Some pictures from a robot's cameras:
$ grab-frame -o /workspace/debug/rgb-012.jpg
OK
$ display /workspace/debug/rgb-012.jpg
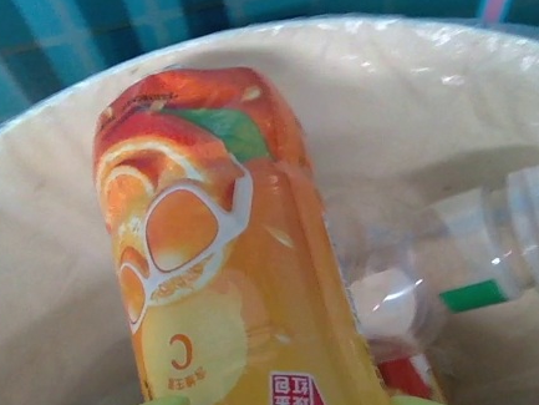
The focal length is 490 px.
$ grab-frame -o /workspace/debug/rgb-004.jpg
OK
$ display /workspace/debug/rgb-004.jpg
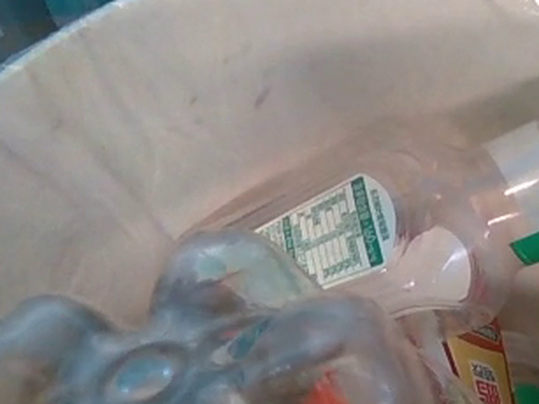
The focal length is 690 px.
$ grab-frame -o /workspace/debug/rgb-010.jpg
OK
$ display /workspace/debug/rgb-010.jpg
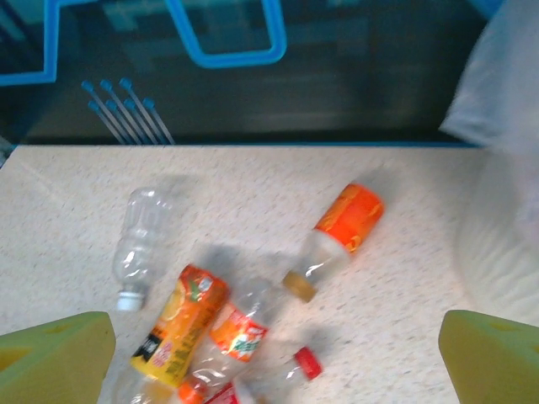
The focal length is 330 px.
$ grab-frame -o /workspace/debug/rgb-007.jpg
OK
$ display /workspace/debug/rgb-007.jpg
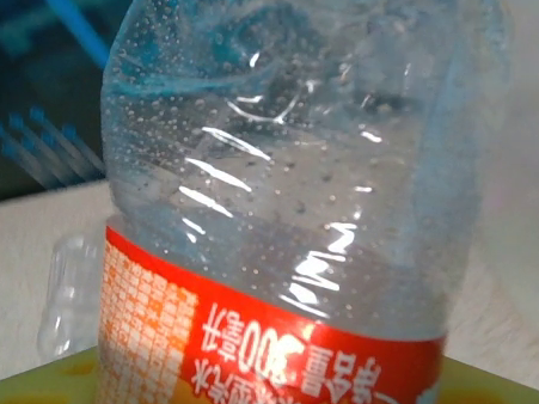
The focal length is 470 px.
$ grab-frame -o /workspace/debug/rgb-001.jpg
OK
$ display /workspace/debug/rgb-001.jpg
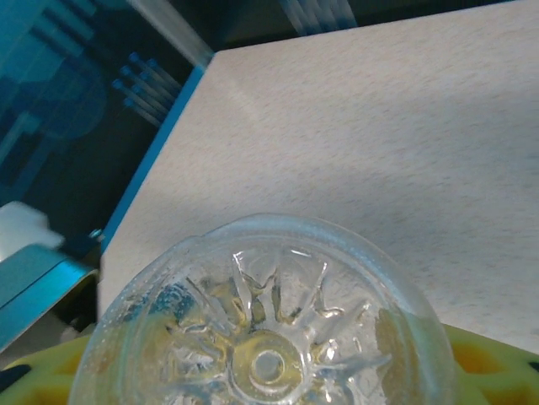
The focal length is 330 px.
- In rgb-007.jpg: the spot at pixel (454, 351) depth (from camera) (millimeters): 360
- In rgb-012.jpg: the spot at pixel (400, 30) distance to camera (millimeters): 160
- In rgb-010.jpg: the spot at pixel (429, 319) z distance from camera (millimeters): 361
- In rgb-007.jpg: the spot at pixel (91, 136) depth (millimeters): 581
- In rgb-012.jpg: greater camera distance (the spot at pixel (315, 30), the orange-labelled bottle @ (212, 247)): spot at pixel (315, 30)
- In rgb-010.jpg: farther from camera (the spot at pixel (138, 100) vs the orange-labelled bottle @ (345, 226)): spot at pixel (138, 100)
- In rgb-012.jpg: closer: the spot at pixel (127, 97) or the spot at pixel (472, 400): spot at pixel (127, 97)
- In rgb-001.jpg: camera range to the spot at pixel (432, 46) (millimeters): 446
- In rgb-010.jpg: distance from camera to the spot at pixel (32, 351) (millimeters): 68
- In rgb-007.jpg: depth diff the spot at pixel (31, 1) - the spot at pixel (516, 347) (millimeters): 84
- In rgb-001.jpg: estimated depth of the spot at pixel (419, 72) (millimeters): 440
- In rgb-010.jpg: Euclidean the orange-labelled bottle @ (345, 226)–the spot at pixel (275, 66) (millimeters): 227
